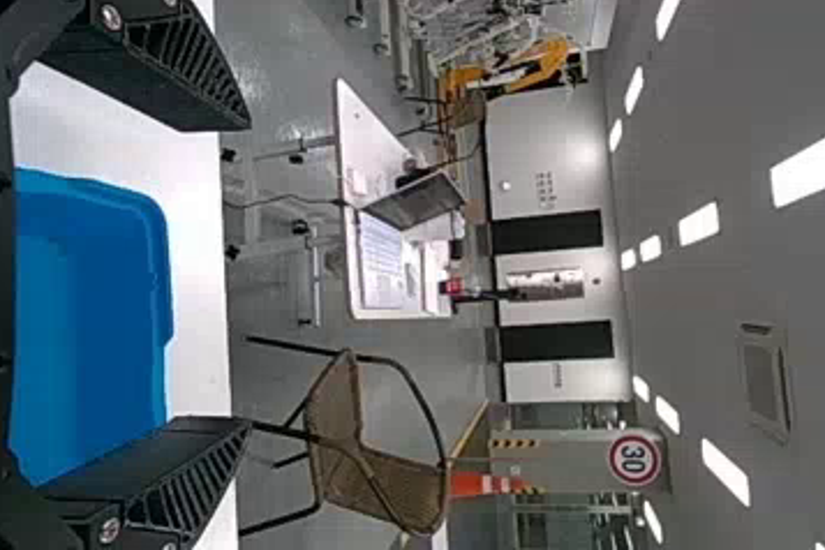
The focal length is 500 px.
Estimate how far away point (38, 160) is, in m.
0.397
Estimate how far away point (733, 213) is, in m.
4.184
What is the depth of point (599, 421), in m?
9.084
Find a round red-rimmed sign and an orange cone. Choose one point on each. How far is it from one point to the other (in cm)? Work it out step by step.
Round red-rimmed sign: pixel (634, 451), depth ≈ 443.2 cm
Orange cone: pixel (472, 486), depth ≈ 454.8 cm
Difference in the image plane ≈ 147.0 cm
Depth difference = 454.8 − 443.2 = 11.6 cm
Total distance = √(difference in the image plane² + depth difference²) = √(147.0² + 11.6²) = 147.5 cm
